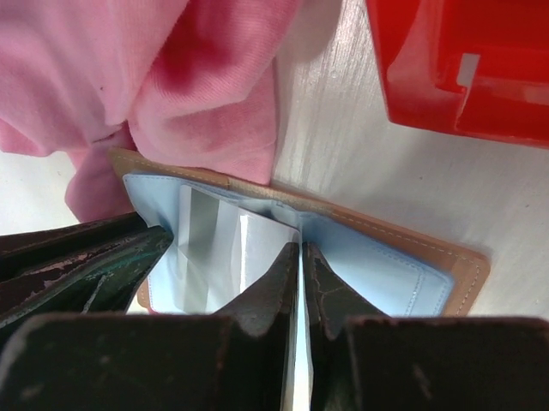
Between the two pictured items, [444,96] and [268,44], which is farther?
[268,44]

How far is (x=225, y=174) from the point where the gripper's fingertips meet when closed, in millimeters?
42

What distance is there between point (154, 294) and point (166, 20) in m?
0.154

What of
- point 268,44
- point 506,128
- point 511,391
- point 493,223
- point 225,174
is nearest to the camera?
point 511,391

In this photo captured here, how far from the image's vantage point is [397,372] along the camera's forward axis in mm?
30

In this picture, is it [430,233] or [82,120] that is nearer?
[430,233]

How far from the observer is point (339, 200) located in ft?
0.444

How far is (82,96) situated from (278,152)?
0.081 meters

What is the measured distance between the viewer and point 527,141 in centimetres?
6.5

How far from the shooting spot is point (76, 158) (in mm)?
184

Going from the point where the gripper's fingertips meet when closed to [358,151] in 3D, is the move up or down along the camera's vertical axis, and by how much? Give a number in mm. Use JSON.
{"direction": "up", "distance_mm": 35}

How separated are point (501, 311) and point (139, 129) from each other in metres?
0.141

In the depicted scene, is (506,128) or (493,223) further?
(493,223)

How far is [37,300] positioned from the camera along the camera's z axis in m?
0.128

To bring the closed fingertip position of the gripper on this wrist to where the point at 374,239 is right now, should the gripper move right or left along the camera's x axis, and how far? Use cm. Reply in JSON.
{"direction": "right", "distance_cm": 2.7}

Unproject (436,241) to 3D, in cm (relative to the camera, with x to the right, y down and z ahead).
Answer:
(5.6, 1.2, 12.5)

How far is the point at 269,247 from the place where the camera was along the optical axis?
6.17 inches

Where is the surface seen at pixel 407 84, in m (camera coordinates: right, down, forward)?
(0.025, -0.023, 0.067)

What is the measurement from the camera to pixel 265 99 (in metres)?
0.123

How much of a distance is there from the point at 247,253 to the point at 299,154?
54mm

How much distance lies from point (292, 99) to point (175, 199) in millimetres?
72

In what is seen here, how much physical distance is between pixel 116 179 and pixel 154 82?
0.090 meters

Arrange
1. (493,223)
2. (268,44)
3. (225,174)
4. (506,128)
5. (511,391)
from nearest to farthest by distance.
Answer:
(511,391)
(506,128)
(268,44)
(493,223)
(225,174)

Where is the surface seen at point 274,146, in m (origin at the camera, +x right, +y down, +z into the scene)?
(0.000, -0.021, 0.135)

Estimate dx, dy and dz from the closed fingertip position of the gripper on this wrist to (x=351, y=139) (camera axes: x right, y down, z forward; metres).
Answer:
(0.015, -0.039, -0.030)

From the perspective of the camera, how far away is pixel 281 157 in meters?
0.136

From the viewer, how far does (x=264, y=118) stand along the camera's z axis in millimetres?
125
